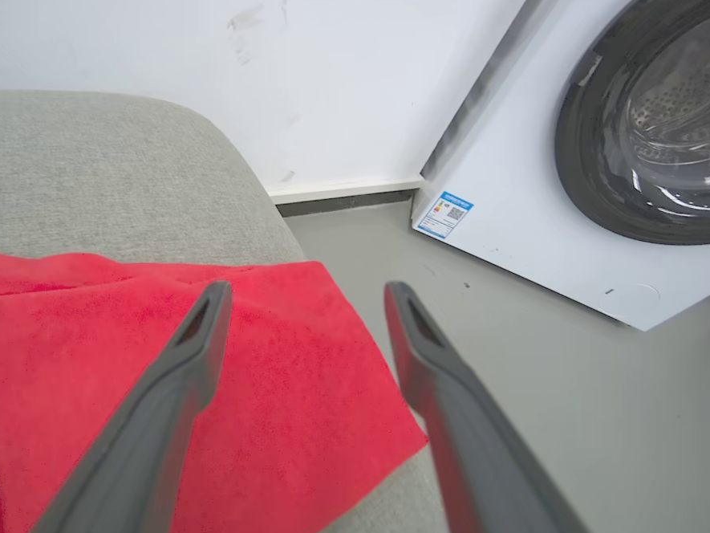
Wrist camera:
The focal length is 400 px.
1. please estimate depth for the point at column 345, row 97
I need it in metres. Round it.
It's about 0.67 metres away.
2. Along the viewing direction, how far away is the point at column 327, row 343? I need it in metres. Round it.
Approximately 0.21 metres.
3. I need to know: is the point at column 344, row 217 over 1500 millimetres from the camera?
no
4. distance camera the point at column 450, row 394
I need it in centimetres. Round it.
8 centimetres or so.
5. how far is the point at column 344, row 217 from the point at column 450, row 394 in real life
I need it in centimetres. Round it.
Around 94 centimetres.
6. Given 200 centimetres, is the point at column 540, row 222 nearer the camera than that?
yes
